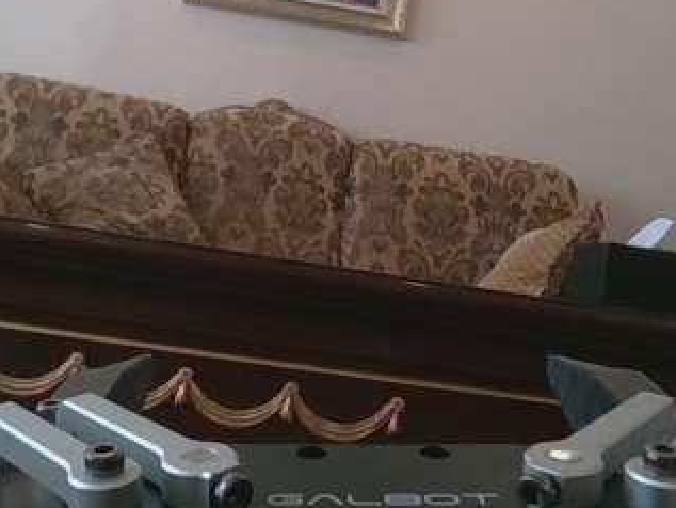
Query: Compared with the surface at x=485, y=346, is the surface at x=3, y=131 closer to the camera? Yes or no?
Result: No
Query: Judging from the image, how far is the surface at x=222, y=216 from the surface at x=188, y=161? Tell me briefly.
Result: The estimated distance from the surface at x=188, y=161 to the surface at x=222, y=216 is 0.7ft.
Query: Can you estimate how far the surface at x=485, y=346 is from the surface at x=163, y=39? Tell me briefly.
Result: The surface at x=485, y=346 lies at a distance from the surface at x=163, y=39 of about 7.5ft.
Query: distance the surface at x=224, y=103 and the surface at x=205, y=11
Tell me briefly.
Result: The real-world distance between the surface at x=224, y=103 and the surface at x=205, y=11 is approximately 1.1ft.
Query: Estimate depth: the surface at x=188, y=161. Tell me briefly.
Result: The camera sees the surface at x=188, y=161 at a depth of 8.5ft.
